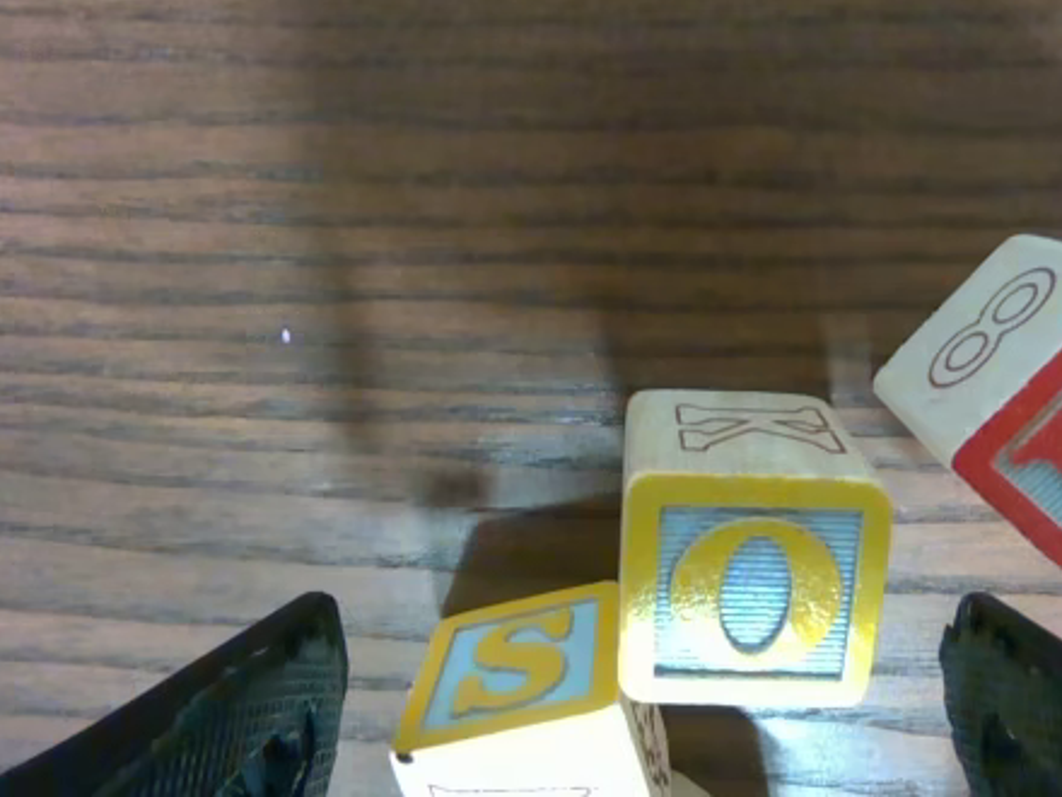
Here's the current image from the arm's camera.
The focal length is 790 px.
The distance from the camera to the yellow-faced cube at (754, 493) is 8.5 cm.
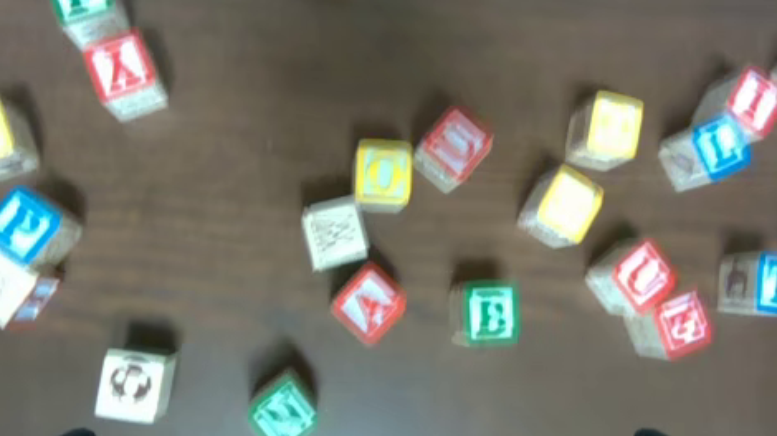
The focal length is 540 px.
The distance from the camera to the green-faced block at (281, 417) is 27.9 cm.
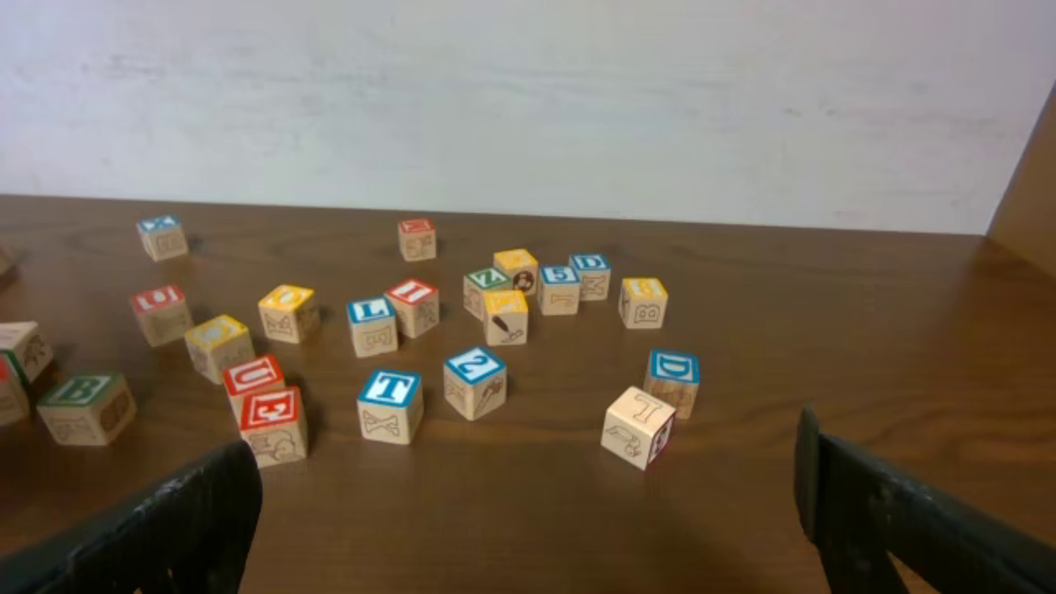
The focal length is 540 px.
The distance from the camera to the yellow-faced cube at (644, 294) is 42.4 cm.
